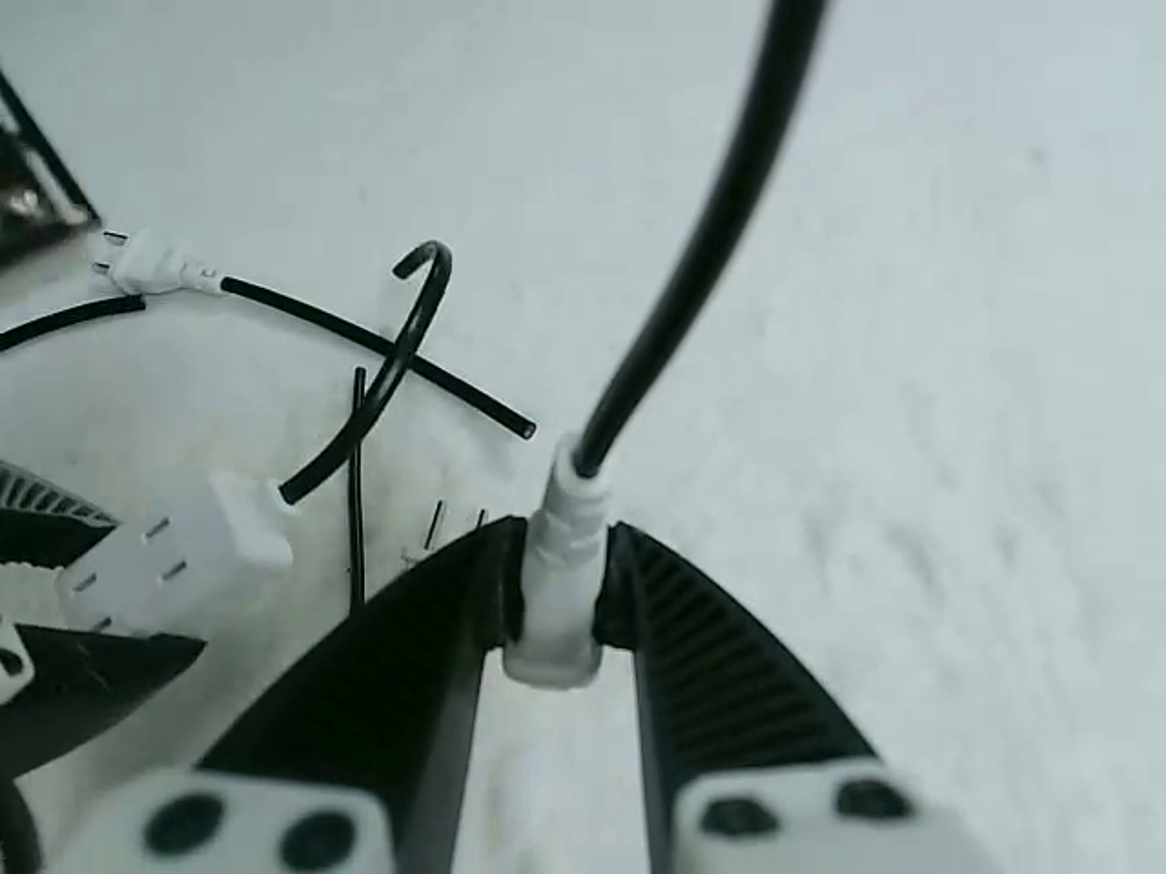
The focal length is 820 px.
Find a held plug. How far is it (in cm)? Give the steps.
Location: (552, 616)
Opposite edges: (523, 554), (604, 568)
Span in pixels = √((604 - 523)² + (568 - 554)²) = 82 px
Actual span ≈ 1.3 cm
Depth = focal length × actual span / span in pixels = 820 × 1.3 / 82 = 13.0 cm
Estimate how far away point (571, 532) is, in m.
0.121
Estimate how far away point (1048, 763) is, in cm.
20.0
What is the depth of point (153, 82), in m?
0.338
